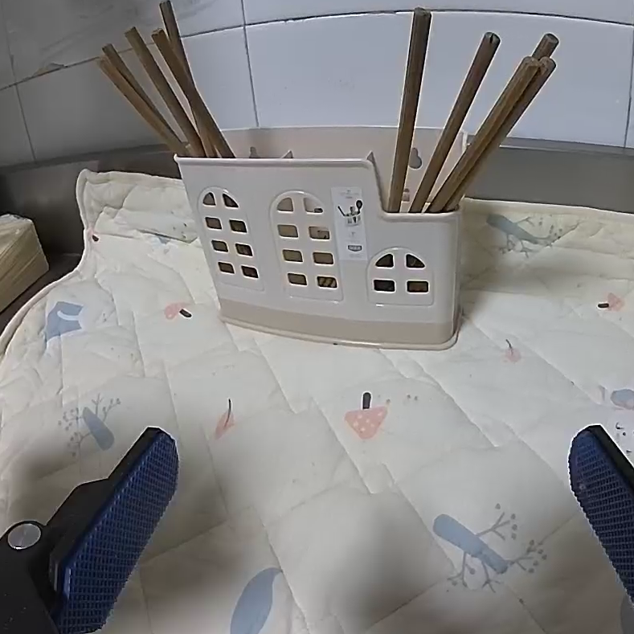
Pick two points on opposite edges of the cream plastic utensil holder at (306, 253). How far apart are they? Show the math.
Physical span ≈ 15.6 cm
Opposite edges: (317, 128), (317, 340)
Span in the image = 340 - 128 = 212 px
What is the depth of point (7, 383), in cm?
33.3
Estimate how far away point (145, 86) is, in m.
0.434
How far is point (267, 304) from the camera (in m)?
0.369
